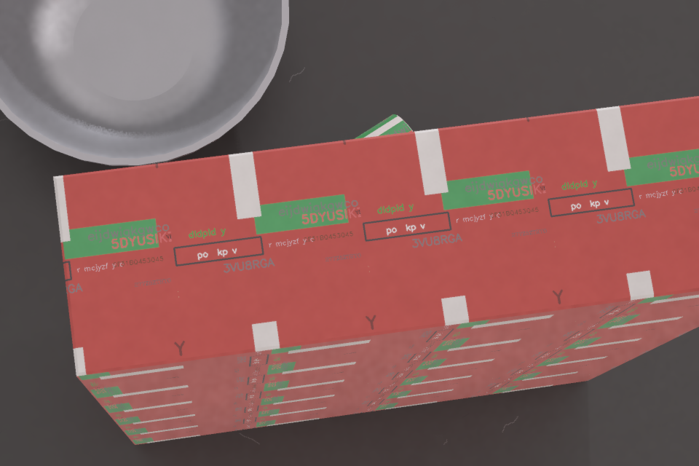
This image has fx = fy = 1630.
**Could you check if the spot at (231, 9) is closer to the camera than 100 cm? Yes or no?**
Yes.

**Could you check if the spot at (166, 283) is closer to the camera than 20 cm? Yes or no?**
No.

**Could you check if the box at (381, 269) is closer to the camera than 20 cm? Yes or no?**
No.

